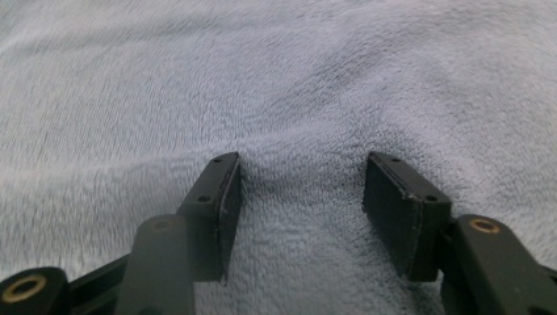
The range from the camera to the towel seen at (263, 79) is fifteen centimetres.
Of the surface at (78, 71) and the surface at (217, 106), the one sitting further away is the surface at (78, 71).
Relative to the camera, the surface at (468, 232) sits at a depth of six centimetres.
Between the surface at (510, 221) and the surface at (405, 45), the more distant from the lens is the surface at (405, 45).
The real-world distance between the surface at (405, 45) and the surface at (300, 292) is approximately fourteen centimetres.
